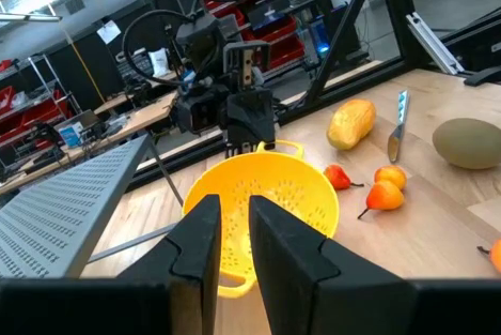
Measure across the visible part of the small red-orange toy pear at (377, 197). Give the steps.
True span: about 2.7 cm
Edge pixels: (374, 184), (381, 209)
Apparent span = sqrt((381 - 374)^2 + (209 - 184)^2) = 26 px
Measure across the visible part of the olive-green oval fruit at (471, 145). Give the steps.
True span: about 5.3 cm
Edge pixels: (471, 119), (471, 168)
Apparent span = 168 - 119 = 49 px
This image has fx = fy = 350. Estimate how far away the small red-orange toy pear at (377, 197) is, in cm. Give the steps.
Distance from the camera = focal length * true span / apparent span = 350 * 2.7 / 26 = 36.3 cm
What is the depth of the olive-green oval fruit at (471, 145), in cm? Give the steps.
Distance from the camera = focal length * true span / apparent span = 350 * 5.3 / 49 = 37.9 cm
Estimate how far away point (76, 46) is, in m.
4.70
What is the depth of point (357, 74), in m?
0.76
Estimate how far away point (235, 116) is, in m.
0.43
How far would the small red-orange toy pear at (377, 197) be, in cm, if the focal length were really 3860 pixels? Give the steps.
Distance from the camera = focal length * true span / apparent span = 3860 * 2.7 / 26 = 400.8 cm
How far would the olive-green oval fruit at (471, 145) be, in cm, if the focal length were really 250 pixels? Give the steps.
Distance from the camera = focal length * true span / apparent span = 250 * 5.3 / 49 = 27.0 cm
